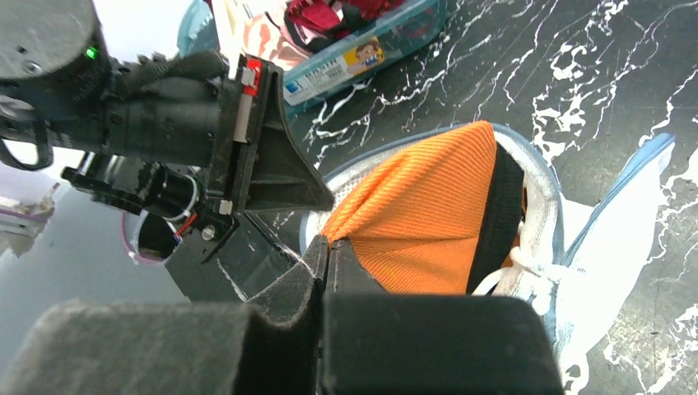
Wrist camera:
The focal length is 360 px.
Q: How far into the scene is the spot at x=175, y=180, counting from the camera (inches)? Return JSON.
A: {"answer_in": 17.4}
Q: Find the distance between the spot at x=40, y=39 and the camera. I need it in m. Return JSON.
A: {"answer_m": 0.123}
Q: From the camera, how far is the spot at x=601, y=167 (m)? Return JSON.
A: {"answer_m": 0.304}
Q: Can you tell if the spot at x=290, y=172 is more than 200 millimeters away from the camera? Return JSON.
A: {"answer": true}
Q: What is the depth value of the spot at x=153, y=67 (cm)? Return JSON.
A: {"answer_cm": 20.2}
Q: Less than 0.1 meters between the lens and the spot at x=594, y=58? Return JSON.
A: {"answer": false}
